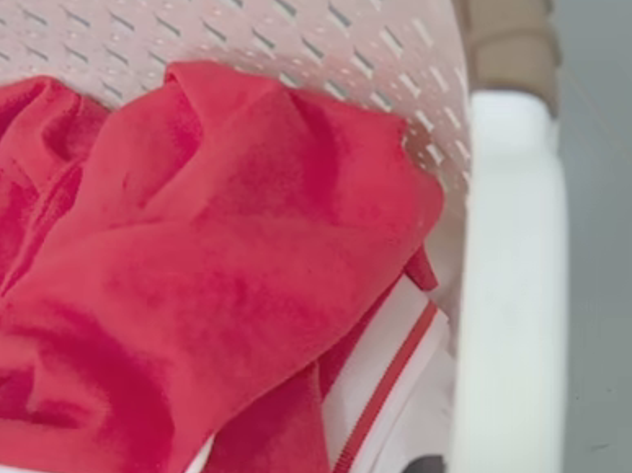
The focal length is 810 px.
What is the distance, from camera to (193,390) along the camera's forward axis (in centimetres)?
16.0

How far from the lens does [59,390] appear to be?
16.8 centimetres

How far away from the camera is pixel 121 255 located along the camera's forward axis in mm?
171

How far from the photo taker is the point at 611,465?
36.0cm

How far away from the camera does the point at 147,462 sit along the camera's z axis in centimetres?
16.2

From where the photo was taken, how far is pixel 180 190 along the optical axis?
0.593 ft

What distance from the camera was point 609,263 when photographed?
1.351 ft

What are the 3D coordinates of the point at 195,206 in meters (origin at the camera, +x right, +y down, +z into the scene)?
(-0.024, -0.006, 0.176)

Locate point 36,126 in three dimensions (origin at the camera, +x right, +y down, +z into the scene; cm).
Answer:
(-7.3, -2.8, 23.4)

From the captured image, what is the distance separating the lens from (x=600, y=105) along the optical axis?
435 millimetres

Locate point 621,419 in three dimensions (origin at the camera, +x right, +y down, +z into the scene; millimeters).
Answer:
(150, 91, 371)

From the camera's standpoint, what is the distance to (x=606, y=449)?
0.36m
